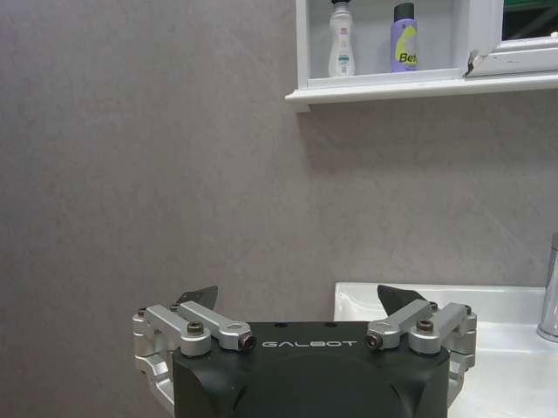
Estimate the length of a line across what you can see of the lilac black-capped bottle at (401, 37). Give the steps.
Physical span ≈ 4.4 cm
Edges: (391, 37), (417, 37)
Span in pixels = 417 − 391 = 26 px
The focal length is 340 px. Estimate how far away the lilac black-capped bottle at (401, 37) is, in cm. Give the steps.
Distance = focal length × physical span ÷ span in pixels = 340 × 4.4 ÷ 26 = 57.5 cm
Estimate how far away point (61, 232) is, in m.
0.855
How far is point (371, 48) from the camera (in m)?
0.667
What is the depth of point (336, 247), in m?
0.733
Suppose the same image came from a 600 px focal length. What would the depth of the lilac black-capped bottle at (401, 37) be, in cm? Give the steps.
Distance = focal length × physical span ÷ span in pixels = 600 × 4.4 ÷ 26 = 101.5 cm
